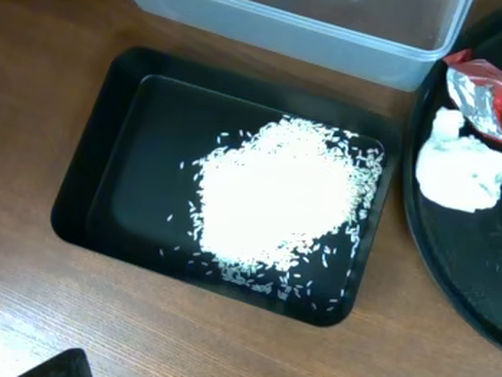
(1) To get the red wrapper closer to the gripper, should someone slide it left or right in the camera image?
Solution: left
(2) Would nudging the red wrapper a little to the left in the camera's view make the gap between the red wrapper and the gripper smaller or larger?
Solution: smaller
